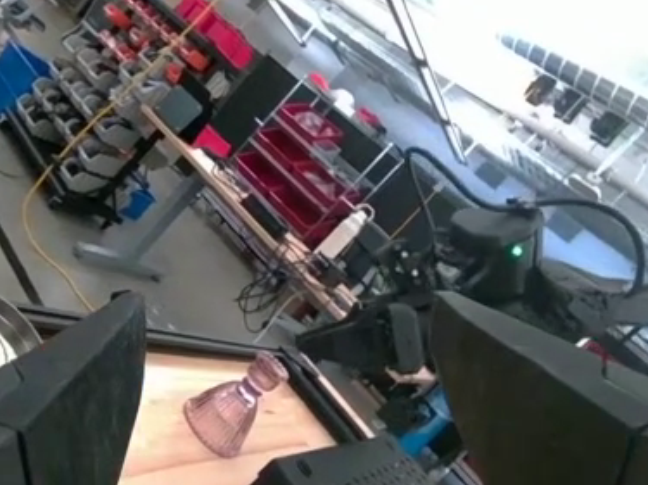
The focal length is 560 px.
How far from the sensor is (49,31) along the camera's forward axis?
4.73 metres

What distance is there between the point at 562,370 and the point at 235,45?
3471mm

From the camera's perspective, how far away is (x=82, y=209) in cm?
373.2

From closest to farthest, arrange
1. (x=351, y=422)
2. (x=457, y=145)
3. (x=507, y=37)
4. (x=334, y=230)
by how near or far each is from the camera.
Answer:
(x=351, y=422) → (x=334, y=230) → (x=507, y=37) → (x=457, y=145)

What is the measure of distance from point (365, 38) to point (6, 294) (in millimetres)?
3958

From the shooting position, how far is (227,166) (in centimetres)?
335.8

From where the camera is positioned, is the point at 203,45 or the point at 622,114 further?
the point at 622,114

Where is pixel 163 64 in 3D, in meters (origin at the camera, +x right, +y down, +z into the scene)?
(-1.000, -1.108, 3.340)

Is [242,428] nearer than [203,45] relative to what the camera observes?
Yes

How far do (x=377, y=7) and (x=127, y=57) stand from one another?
2.57 m

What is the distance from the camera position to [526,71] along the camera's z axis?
472.9 centimetres

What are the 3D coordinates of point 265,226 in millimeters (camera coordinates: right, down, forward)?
(-308, -80, 2844)

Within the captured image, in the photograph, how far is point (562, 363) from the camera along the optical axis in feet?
0.26

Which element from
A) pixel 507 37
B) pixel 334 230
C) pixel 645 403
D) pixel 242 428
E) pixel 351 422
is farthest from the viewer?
pixel 507 37

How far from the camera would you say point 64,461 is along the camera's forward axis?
65 millimetres

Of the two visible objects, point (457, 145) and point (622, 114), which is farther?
point (457, 145)

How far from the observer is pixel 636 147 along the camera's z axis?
14.721 feet

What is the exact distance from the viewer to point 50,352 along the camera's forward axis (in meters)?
0.07

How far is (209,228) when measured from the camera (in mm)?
5621

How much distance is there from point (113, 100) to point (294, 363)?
9.484ft

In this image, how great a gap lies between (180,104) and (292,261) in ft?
4.16

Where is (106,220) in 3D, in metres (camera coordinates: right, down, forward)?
(-1.569, -0.161, 3.849)

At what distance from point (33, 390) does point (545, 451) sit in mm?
66
